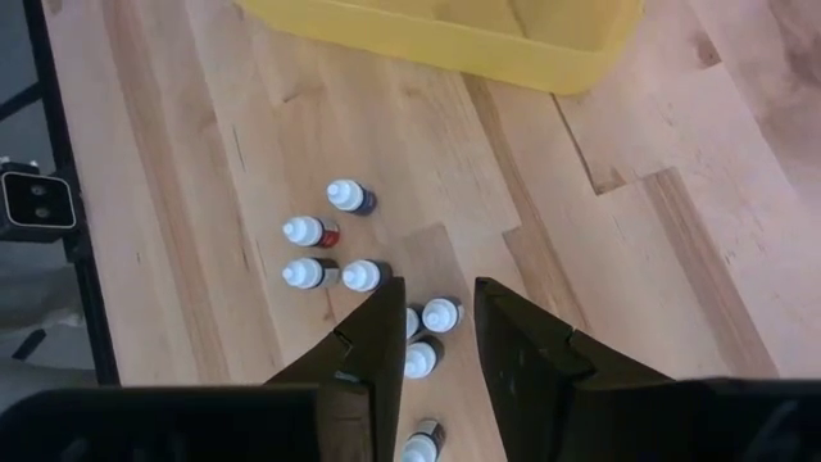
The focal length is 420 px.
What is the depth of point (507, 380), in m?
0.086
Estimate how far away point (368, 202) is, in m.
0.259
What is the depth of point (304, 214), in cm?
28.6
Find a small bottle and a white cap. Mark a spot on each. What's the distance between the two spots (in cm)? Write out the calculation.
Small bottle: at (352, 198), depth ≈ 23.9 cm
White cap: at (420, 353), depth ≈ 21.8 cm
Difference across the image ≈ 9.1 cm
Depth difference = 23.9 − 21.8 = 2.1 cm
Distance = √(difference across the image² + depth difference²) = √(9.1² + 2.1²) = 9.3 cm
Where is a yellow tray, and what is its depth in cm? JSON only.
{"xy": [536, 44], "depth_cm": 18.9}
